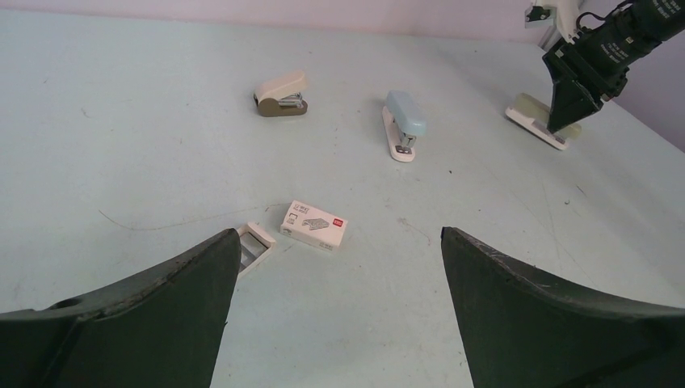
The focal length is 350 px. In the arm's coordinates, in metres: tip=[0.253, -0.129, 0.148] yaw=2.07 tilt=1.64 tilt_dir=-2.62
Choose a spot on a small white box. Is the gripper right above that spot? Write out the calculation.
Small white box: at (313, 226)
Going straight down, the gripper lands at: (301, 353)
Gap right in the picture ≈ -0.001 m
Gap up in the picture ≈ 0.102 m
Picture right, in the arm's axes = (cos(yaw), sin(yaw)) = (cos(2.07), sin(2.07)) = (-0.479, 0.878)
Picture up, in the arm's axes = (-sin(yaw), cos(yaw)) = (-0.878, -0.479)
Move = gap right * picture right + gap up * picture up = -0.001 * (-0.479, 0.878) + 0.102 * (-0.878, -0.479) = (-0.089, -0.050) m
Target = tip + move = (0.253, -0.129) + (-0.089, -0.050) = (0.164, -0.179) m
Length of the move = sqrt((-0.089)^2 + (-0.050)^2) = 0.102 m
Lined up (within 0.02 m)? 0.102 >= 0.02, so no
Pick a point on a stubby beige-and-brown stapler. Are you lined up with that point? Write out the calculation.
Stubby beige-and-brown stapler: at (279, 101)
Going straight down, the gripper lands at: (301, 353)
Gap right in the picture ≈ -0.055 m
Gap up in the picture ≈ 0.284 m
Picture right, in the arm's axes = (cos(yaw), sin(yaw)) = (cos(2.07), sin(2.07)) = (-0.479, 0.878)
Picture up, in the arm's axes = (-sin(yaw), cos(yaw)) = (-0.878, -0.479)
Move = gap right * picture right + gap up * picture up = -0.055 * (-0.479, 0.878) + 0.284 * (-0.878, -0.479) = (-0.223, -0.184) m
Target = tip + move = (0.253, -0.129) + (-0.223, -0.184) = (0.030, -0.313) m
Length of the move = sqrt((-0.223)^2 + (-0.184)^2) = 0.289 m
Lined up (within 0.02 m)? 0.289 >= 0.02, so no
